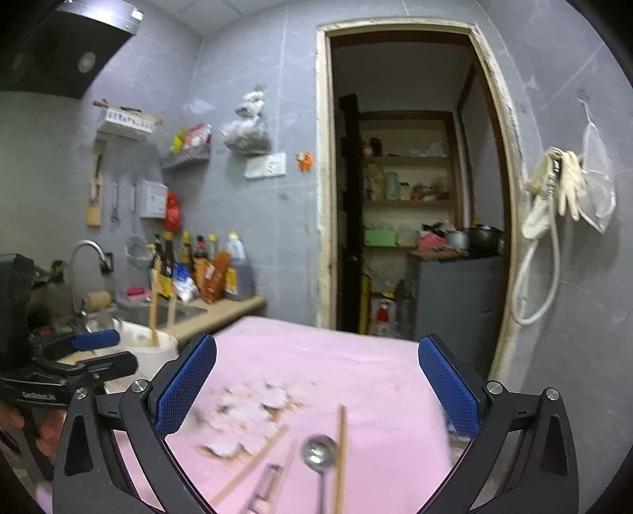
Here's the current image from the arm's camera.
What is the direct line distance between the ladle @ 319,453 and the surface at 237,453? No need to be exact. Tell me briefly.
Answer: Between the ladle @ 319,453 and the surface at 237,453, the distance is 96mm.
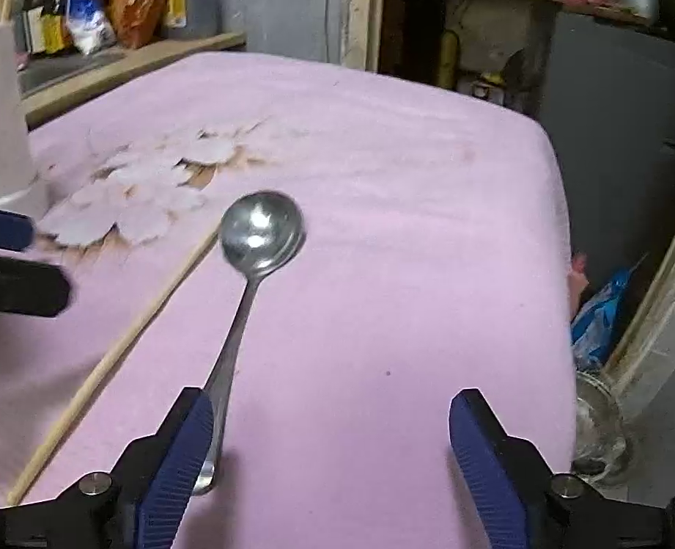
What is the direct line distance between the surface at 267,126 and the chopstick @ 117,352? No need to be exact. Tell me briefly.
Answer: Between the surface at 267,126 and the chopstick @ 117,352, the distance is 250mm.
